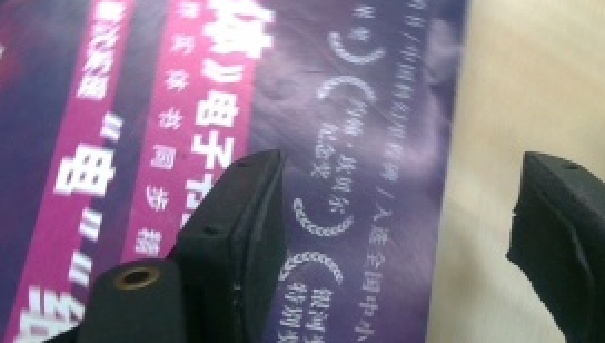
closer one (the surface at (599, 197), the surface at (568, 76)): the surface at (599, 197)
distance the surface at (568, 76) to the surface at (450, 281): 73 millimetres
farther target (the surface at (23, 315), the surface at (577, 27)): the surface at (577, 27)
